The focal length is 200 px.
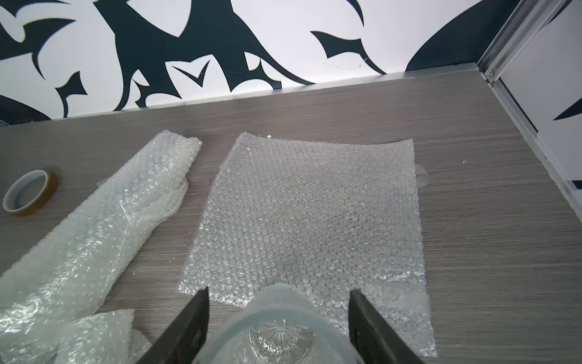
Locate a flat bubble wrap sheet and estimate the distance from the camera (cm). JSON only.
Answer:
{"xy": [308, 214], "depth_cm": 29.5}

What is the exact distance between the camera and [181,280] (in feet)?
0.93

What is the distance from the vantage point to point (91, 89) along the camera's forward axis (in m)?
0.47

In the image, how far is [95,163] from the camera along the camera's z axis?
43.0 cm

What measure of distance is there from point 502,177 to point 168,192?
18.33 inches

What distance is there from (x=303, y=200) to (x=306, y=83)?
28.0cm

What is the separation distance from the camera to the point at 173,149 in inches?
12.26

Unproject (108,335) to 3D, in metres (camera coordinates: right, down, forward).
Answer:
(-0.184, 0.153, 0.219)

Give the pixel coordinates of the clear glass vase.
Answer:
[276, 331]

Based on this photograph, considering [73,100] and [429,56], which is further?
[73,100]

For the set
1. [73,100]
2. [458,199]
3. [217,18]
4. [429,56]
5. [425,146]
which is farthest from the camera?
[73,100]

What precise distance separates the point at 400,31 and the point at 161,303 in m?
0.57

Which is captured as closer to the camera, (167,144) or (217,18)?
(167,144)

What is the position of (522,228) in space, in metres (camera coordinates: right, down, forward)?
(0.297, 0.052, 0.249)

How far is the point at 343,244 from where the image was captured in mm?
269

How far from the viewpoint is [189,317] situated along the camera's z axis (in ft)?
0.24

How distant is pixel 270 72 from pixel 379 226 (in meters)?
0.36

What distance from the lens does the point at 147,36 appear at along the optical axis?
385 mm

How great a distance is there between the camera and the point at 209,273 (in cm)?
28.1
